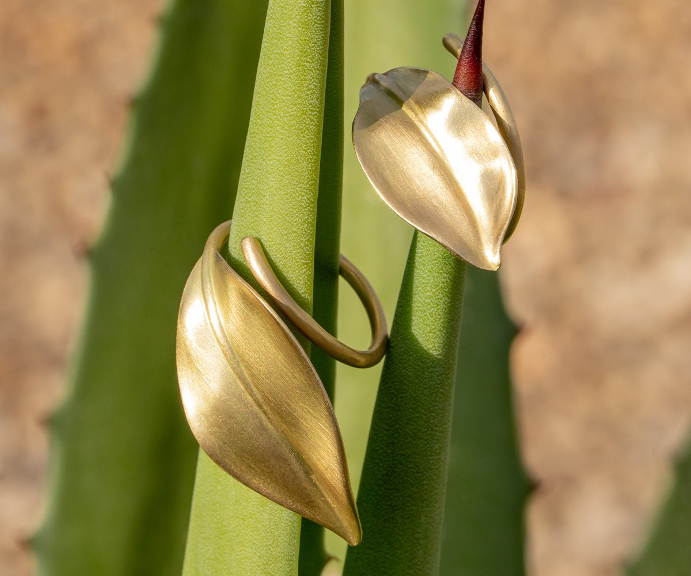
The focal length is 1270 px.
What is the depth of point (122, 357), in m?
0.223
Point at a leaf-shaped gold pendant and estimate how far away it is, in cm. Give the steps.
Pixel: (259, 397)
Edge pixels: (193, 269), (351, 544)
Size in the image = sqrt((351 - 193)^2 + (544 - 269)^2) = 317 px
Actual size: about 3.7 cm
Depth = focal length * actual size / size in the image = 1270 * 3.7 / 317 = 14.8 cm
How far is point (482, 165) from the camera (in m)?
0.148
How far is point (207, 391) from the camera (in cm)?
14.9
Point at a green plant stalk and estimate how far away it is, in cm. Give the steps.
Pixel: (412, 420)
Edge pixels: (390, 572), (437, 243)
Size in the image = sqrt((437 - 390)^2 + (572 - 243)^2) = 332 px
Actual size: about 4.5 cm
Depth = focal length * actual size / size in the image = 1270 * 4.5 / 332 = 17.2 cm
